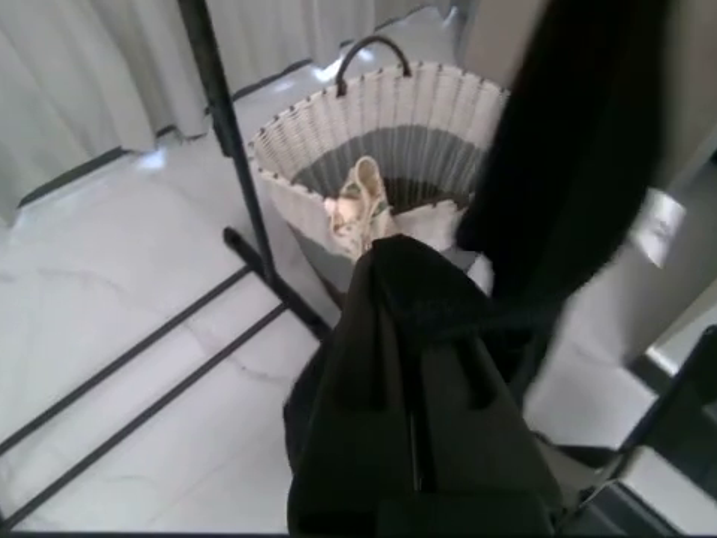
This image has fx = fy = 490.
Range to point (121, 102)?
~50.2 inches
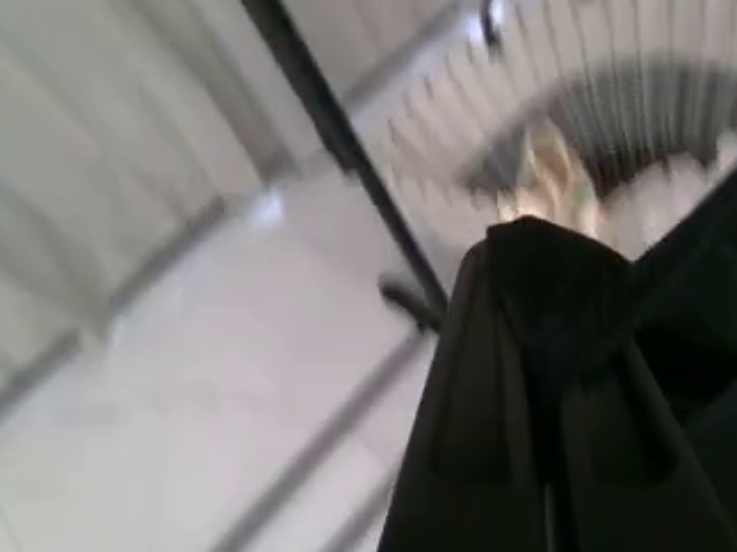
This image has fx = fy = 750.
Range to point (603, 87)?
~39.4 inches
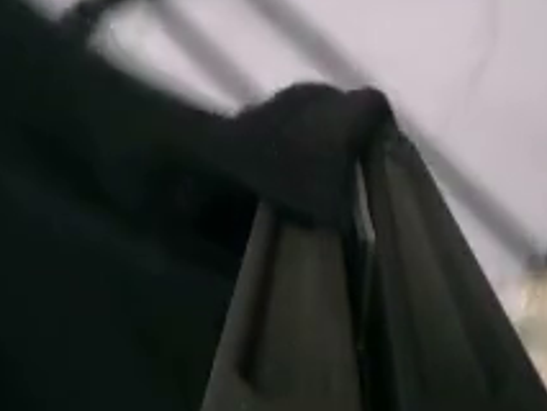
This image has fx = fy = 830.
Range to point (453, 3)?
~53.4 inches
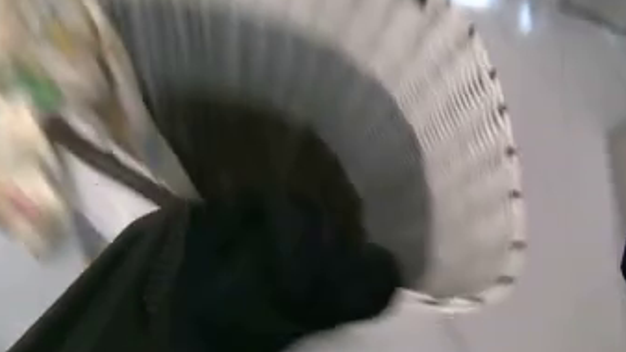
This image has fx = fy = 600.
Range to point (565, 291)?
~42.0 inches
